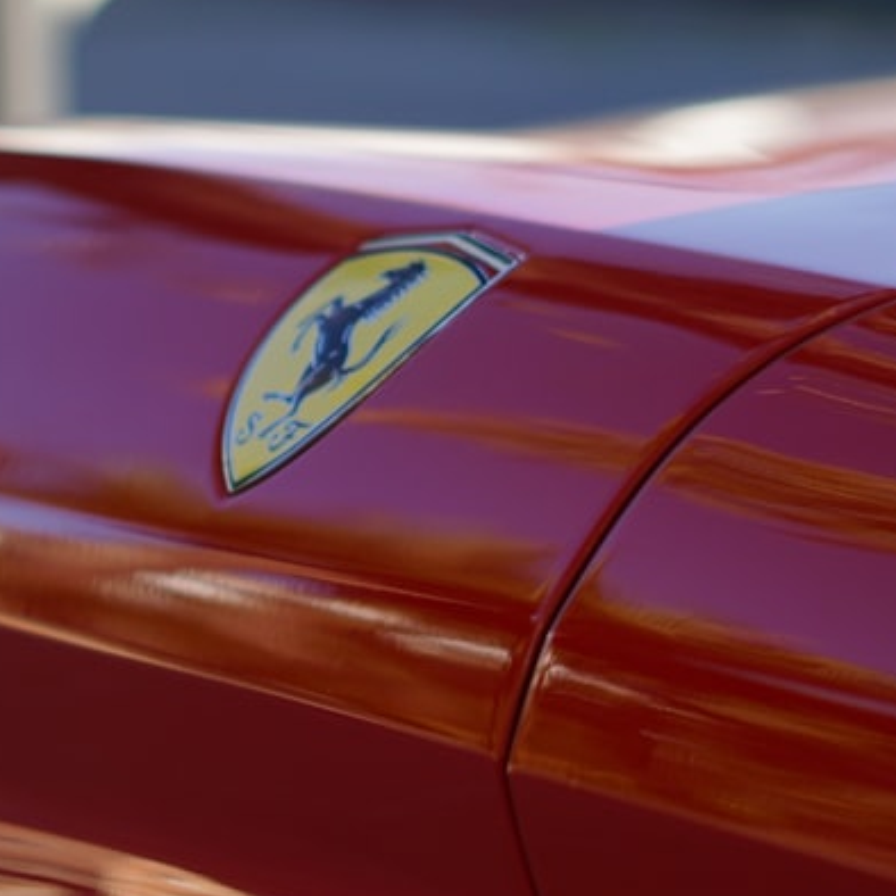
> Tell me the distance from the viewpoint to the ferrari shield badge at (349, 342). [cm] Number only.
125.8
